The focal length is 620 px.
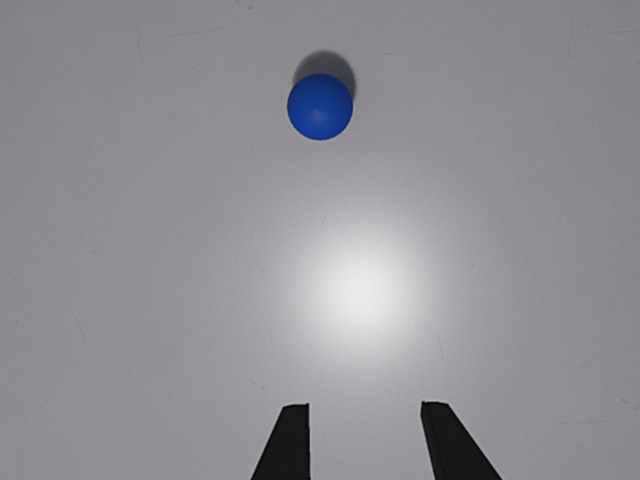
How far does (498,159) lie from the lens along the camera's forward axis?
15.75 inches

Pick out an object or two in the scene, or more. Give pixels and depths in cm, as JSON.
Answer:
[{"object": "ball", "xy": [320, 106], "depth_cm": 36.2}]

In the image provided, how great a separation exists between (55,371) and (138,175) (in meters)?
0.177

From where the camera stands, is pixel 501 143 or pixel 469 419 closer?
pixel 501 143

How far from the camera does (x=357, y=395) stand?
464 mm

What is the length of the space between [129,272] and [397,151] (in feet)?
0.694

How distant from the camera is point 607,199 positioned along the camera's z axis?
1.313 feet

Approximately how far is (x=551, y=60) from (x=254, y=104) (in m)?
0.187

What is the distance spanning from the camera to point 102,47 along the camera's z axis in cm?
40.6

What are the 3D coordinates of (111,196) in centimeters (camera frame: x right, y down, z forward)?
(-14.6, -3.0, 43.7)

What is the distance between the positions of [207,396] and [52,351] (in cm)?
12.5

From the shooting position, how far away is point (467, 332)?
439 mm

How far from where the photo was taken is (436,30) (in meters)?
0.381

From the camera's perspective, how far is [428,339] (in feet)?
1.455

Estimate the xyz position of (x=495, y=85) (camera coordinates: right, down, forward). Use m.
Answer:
(0.109, -0.096, 0.386)

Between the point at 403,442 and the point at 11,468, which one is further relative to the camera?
the point at 11,468

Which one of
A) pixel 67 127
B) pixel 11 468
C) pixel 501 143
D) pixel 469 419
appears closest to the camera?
pixel 501 143

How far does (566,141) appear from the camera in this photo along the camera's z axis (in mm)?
392
